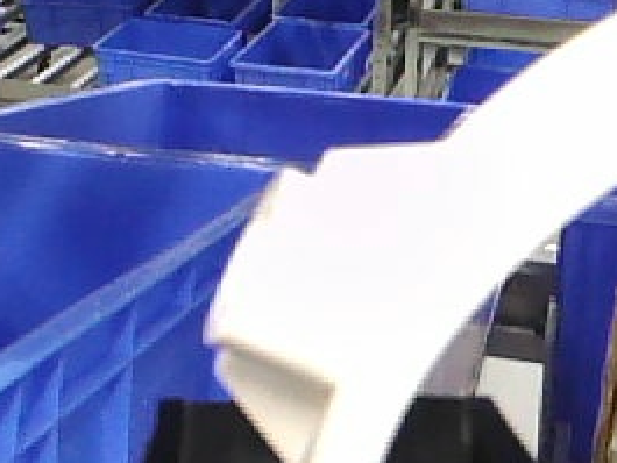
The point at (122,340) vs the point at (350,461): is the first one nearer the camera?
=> no
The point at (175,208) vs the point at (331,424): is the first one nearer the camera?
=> no
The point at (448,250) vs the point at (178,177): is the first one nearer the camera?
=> yes
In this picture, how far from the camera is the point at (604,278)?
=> 69.8 cm
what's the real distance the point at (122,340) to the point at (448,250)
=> 33.1 cm
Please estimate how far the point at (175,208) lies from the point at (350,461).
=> 61.4 cm
